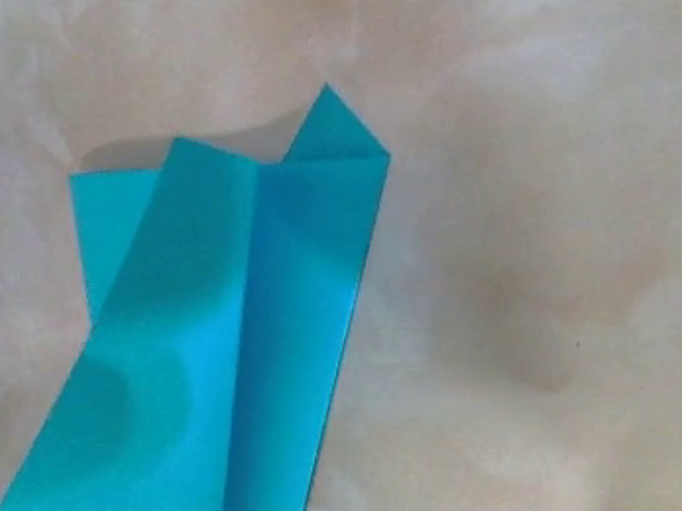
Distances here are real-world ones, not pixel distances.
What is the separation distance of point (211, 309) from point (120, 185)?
38 millimetres

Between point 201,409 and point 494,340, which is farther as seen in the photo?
point 201,409

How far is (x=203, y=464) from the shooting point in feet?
0.450

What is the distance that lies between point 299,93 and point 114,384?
0.214 ft

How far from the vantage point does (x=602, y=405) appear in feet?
0.302

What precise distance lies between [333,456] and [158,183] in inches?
2.26

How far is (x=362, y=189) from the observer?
0.112m

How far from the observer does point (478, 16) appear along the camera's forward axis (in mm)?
94

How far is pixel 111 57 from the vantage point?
0.149 meters

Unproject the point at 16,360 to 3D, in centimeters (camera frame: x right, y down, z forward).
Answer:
(-8.3, 2.7, 20.3)

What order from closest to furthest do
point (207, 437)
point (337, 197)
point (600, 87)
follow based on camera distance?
point (600, 87) → point (337, 197) → point (207, 437)

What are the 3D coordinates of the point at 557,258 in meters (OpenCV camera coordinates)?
(0.026, 0.000, 0.093)

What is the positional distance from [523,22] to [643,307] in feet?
0.119

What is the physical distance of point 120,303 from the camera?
0.142m

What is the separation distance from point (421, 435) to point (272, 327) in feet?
0.099

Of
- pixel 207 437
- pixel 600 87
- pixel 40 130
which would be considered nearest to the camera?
pixel 600 87

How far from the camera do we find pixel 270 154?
0.408ft

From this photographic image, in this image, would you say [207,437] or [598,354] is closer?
[598,354]

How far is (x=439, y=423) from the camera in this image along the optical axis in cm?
11.0

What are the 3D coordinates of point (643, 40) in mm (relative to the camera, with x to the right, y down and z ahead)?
(32, -23, 81)

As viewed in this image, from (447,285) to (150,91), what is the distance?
0.070 metres

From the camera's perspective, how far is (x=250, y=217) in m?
0.125

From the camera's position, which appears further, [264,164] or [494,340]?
[264,164]
